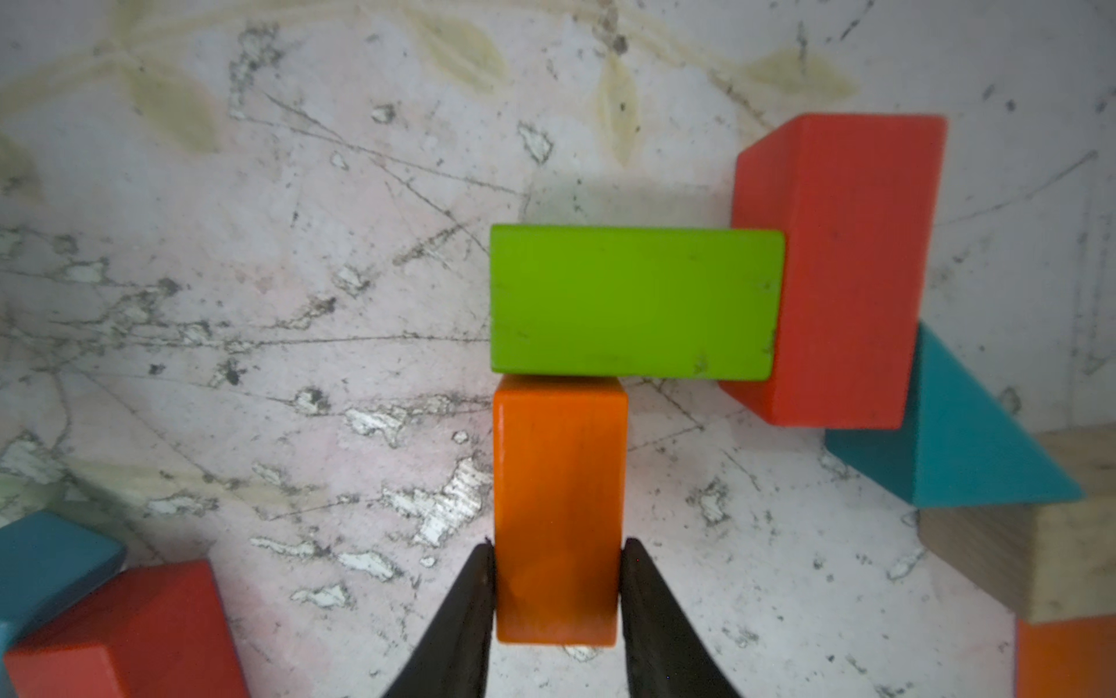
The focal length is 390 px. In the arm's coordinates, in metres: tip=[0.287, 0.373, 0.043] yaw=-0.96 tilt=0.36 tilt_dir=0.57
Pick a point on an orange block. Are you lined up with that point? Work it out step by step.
Orange block: pixel (558, 483)
Where the gripper would land: (555, 567)
Gap right in the image: about 0.000 m
Gap up in the image: about 0.022 m
Image right, in the arm's axes = (cos(yaw), sin(yaw)) = (cos(-0.96), sin(-0.96)) = (0.574, -0.819)
Image up, in the arm's axes = (-sin(yaw), cos(yaw)) = (0.819, 0.574)
Move = gap right * image right + gap up * image up = 0.000 * (0.574, -0.819) + 0.022 * (0.819, 0.574) = (0.018, 0.013) m
Goal = tip + move = (0.287, 0.373) + (0.018, 0.013) = (0.305, 0.386) m
Distance to move = sqrt(0.018^2 + 0.013^2) = 0.022 m
Lined up (within 0.02 m)? 0.022 >= 0.02, so no
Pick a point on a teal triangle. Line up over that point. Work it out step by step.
Teal triangle: pixel (959, 447)
Where the gripper would land: (555, 567)
Gap right in the image: about 0.087 m
Gap up in the image: about 0.030 m
Image right, in the arm's axes = (cos(yaw), sin(yaw)) = (cos(-0.96), sin(-0.96)) = (0.574, -0.819)
Image up, in the arm's axes = (-sin(yaw), cos(yaw)) = (0.819, 0.574)
Move = gap right * image right + gap up * image up = 0.087 * (0.574, -0.819) + 0.030 * (0.819, 0.574) = (0.075, -0.054) m
Goal = tip + move = (0.287, 0.373) + (0.075, -0.054) = (0.362, 0.319) m
Distance to move = sqrt(0.075^2 + (-0.054)^2) = 0.092 m
Lined up already (within 0.02 m)? 0.092 >= 0.02, so no
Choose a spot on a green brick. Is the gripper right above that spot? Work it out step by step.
Green brick: pixel (634, 303)
Where the gripper would land: (555, 567)
Gap right in the image: about 0.016 m
Gap up in the image: about 0.060 m
Image right, in the arm's axes = (cos(yaw), sin(yaw)) = (cos(-0.96), sin(-0.96)) = (0.574, -0.819)
Image up, in the arm's axes = (-sin(yaw), cos(yaw)) = (0.819, 0.574)
Move = gap right * image right + gap up * image up = 0.016 * (0.574, -0.819) + 0.060 * (0.819, 0.574) = (0.058, 0.021) m
Goal = tip + move = (0.287, 0.373) + (0.058, 0.021) = (0.345, 0.394) m
Distance to move = sqrt(0.058^2 + 0.021^2) = 0.062 m
Lined up (within 0.02 m)? 0.062 >= 0.02, so no
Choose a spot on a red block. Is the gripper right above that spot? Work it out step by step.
Red block: pixel (839, 272)
Where the gripper would land: (555, 567)
Gap right in the image: about 0.058 m
Gap up in the image: about 0.065 m
Image right, in the arm's axes = (cos(yaw), sin(yaw)) = (cos(-0.96), sin(-0.96)) = (0.574, -0.819)
Image up, in the arm's axes = (-sin(yaw), cos(yaw)) = (0.819, 0.574)
Move = gap right * image right + gap up * image up = 0.058 * (0.574, -0.819) + 0.065 * (0.819, 0.574) = (0.087, -0.010) m
Goal = tip + move = (0.287, 0.373) + (0.087, -0.010) = (0.374, 0.363) m
Distance to move = sqrt(0.087^2 + (-0.010)^2) = 0.088 m
Lined up (within 0.02 m)? 0.088 >= 0.02, so no
